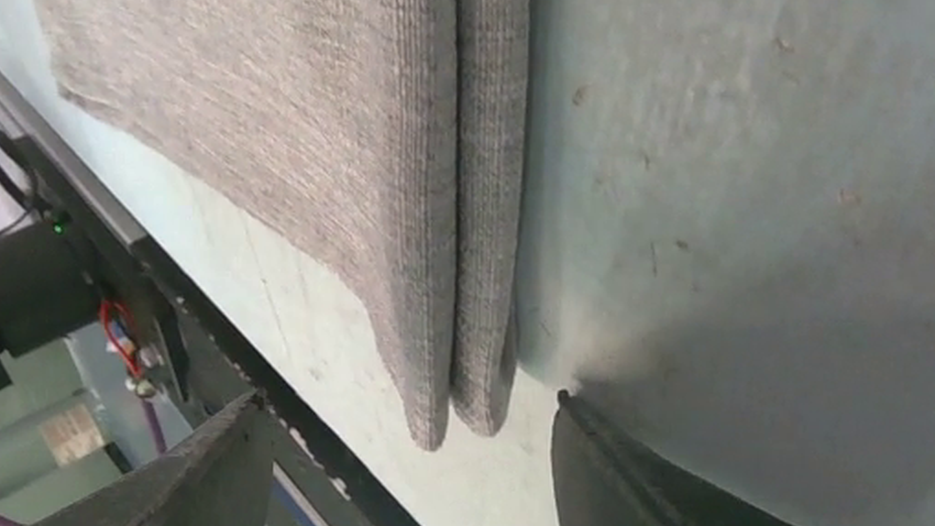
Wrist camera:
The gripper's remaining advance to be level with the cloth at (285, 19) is 7.3 centimeters.
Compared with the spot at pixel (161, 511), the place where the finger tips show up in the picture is higher.
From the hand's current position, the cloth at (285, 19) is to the left.
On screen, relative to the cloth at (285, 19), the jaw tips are lower.
